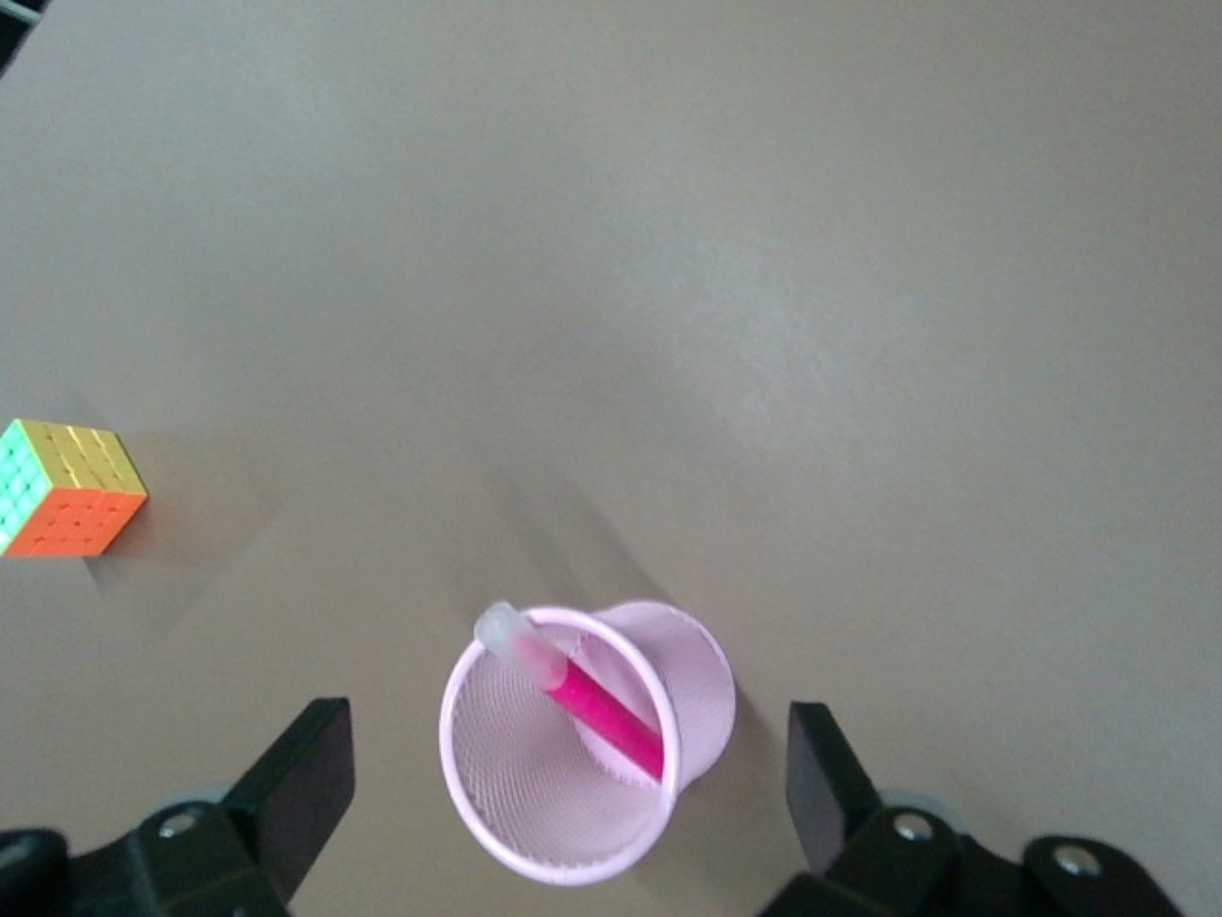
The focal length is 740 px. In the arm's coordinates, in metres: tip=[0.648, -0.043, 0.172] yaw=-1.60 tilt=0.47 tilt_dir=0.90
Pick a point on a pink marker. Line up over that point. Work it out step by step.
Pink marker: pixel (610, 707)
Where the gripper would land: (672, 703)
Offset right in the image: about -0.037 m
Offset up in the image: about -0.007 m
Image right, in the arm's axes = (cos(yaw), sin(yaw)) = (cos(-1.60), sin(-1.60)) = (-0.029, -1.000)
Image up, in the arm's axes = (-sin(yaw), cos(yaw)) = (1.000, -0.029)
Move = offset right * image right + offset up * image up = -0.037 * (-0.029, -1.000) + (-0.007) * (1.000, -0.029) = (-0.006, 0.037) m
Goal = tip + move = (0.648, -0.043) + (-0.006, 0.037) = (0.642, -0.006) m
Distance to move = sqrt((-0.006)^2 + 0.037^2) = 0.037 m
Lined up before the move (within 0.02 m)? 0.037 >= 0.02, so no
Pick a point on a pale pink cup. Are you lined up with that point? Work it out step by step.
Pale pink cup: pixel (699, 675)
Where the gripper would land: (672, 703)
Offset right in the image: about -0.011 m, ignoring height (the point only appears right of the landing spot because of the viewpoint)
Offset up in the image: about 0.002 m
Image right, in the arm's axes = (cos(yaw), sin(yaw)) = (cos(-1.60), sin(-1.60)) = (-0.029, -1.000)
Image up, in the arm's axes = (-sin(yaw), cos(yaw)) = (1.000, -0.029)
Move = offset right * image right + offset up * image up = -0.011 * (-0.029, -1.000) + 0.002 * (1.000, -0.029) = (0.002, 0.011) m
Goal = tip + move = (0.648, -0.043) + (0.002, 0.011) = (0.650, -0.032) m
Distance to move = sqrt(0.002^2 + 0.011^2) = 0.011 m
Lined up (within 0.02 m)? 0.011 < 0.02, so yes
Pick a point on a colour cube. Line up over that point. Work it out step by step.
Colour cube: pixel (67, 490)
Where the gripper would land: (672, 703)
Offset right in the image: about -0.377 m
Offset up in the image: about 0.101 m
Image right, in the arm's axes = (cos(yaw), sin(yaw)) = (cos(-1.60), sin(-1.60)) = (-0.029, -1.000)
Image up, in the arm's axes = (-sin(yaw), cos(yaw)) = (1.000, -0.029)
Move = offset right * image right + offset up * image up = -0.377 * (-0.029, -1.000) + 0.101 * (1.000, -0.029) = (0.112, 0.374) m
Goal = tip + move = (0.648, -0.043) + (0.112, 0.374) = (0.760, 0.331) m
Distance to move = sqrt(0.112^2 + 0.374^2) = 0.390 m
Lined up before the move (within 0.02 m)? 0.390 >= 0.02, so no
